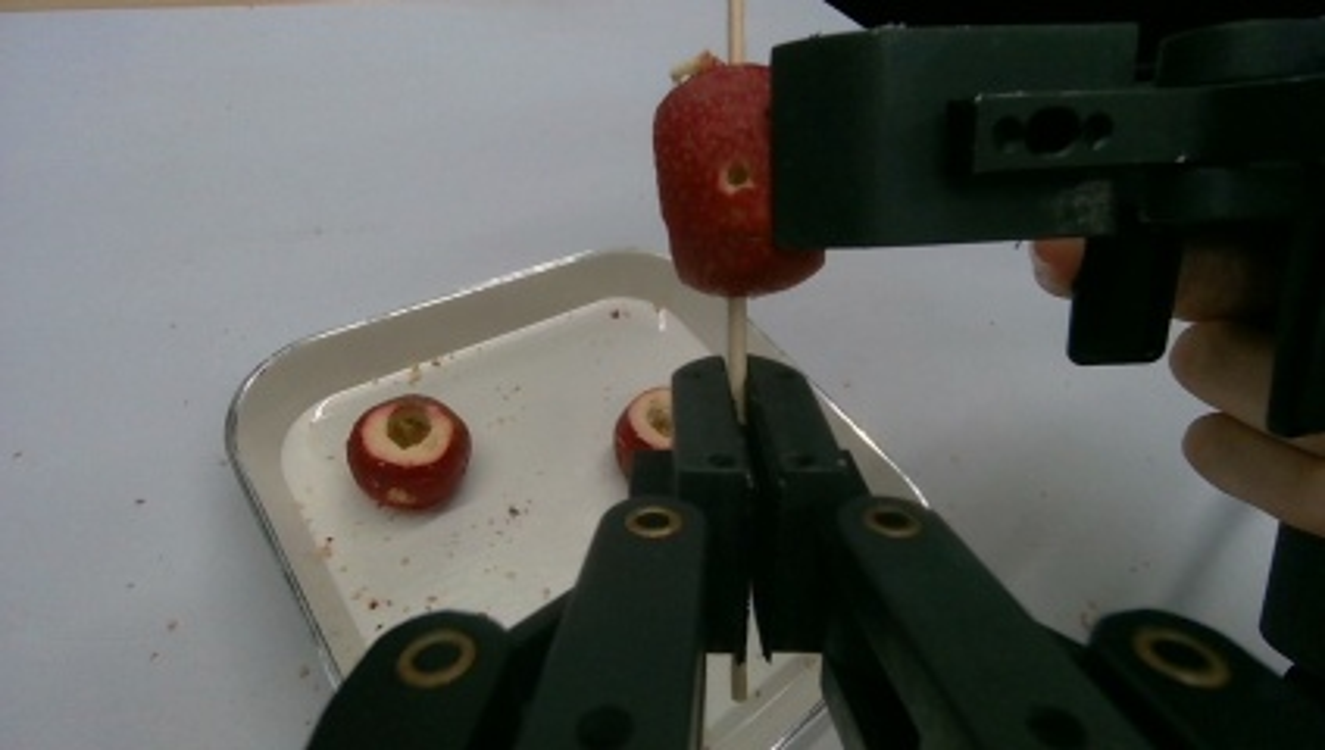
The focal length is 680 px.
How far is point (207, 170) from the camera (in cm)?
24.6
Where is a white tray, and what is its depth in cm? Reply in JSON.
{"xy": [535, 351], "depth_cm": 21.9}
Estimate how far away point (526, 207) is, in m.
0.273
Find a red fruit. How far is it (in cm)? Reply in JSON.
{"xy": [407, 445], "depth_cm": 16.9}
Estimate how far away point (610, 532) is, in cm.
6.8
